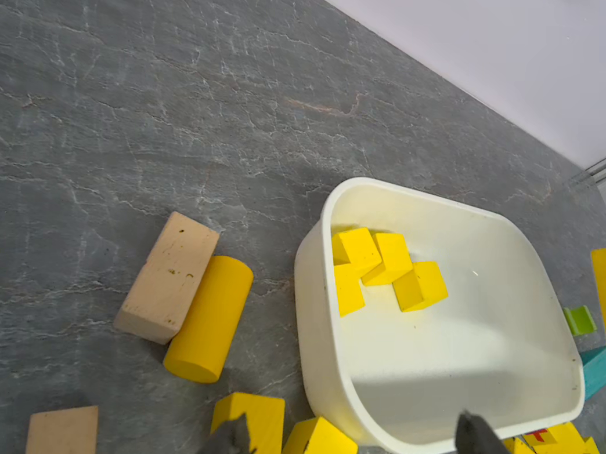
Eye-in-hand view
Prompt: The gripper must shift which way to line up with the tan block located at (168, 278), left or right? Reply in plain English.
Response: From the hand's current position, the tan block located at (168, 278) is to the left.

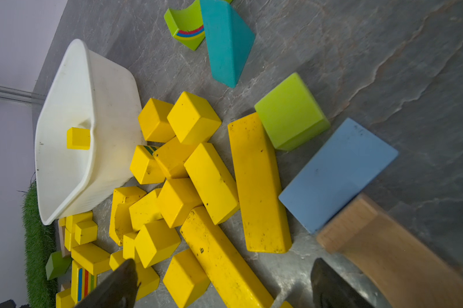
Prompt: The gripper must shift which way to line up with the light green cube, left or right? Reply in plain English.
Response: From the hand's current position, the light green cube is to the right.

